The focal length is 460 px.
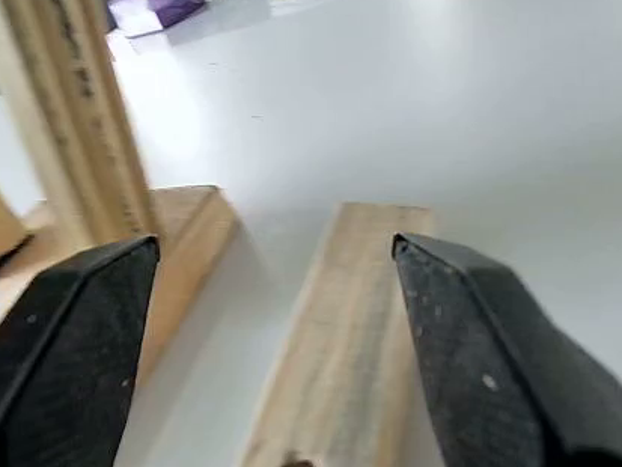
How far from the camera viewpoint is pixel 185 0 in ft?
2.283

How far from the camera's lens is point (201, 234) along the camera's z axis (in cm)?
20.0

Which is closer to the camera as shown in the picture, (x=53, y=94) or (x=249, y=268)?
(x=53, y=94)

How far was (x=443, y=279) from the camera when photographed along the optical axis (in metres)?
0.077

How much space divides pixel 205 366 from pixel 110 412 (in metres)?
0.084

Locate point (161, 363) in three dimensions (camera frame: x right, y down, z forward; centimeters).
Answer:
(-5.5, 4.8, 16.7)

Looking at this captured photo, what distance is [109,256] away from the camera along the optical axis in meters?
0.082

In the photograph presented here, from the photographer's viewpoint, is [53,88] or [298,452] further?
[53,88]

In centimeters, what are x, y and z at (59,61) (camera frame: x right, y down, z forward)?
(-7.7, -5.3, 13.5)

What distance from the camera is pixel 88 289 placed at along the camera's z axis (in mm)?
71

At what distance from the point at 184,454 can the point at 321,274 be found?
67 millimetres

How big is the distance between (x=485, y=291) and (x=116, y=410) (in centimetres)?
6.4

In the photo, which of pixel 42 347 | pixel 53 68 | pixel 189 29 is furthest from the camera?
pixel 189 29

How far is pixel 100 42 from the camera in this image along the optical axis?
14.5 centimetres

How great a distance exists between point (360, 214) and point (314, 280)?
0.108 ft

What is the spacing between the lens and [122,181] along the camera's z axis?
164 millimetres

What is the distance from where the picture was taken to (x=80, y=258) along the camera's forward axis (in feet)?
0.270

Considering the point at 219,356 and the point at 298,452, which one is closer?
the point at 298,452

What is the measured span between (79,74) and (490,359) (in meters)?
0.142

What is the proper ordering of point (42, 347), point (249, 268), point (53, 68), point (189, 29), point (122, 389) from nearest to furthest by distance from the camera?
point (42, 347) < point (122, 389) < point (53, 68) < point (249, 268) < point (189, 29)

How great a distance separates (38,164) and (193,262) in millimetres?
71

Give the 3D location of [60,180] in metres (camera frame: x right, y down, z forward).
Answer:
(-0.083, -0.018, 0.148)

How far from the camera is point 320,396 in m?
0.118
